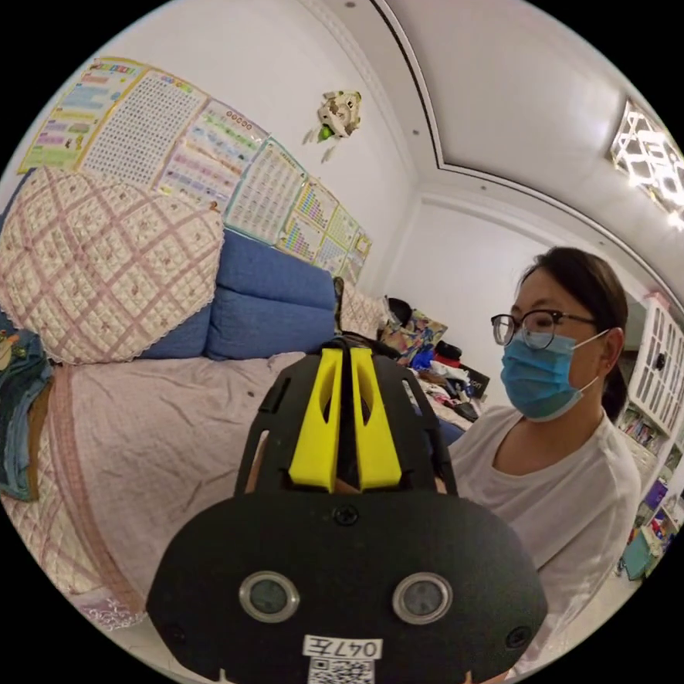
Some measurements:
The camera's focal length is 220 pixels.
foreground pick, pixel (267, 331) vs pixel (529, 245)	pixel (267, 331)
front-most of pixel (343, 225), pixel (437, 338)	pixel (343, 225)
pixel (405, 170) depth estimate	8.6 ft
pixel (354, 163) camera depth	6.1 ft
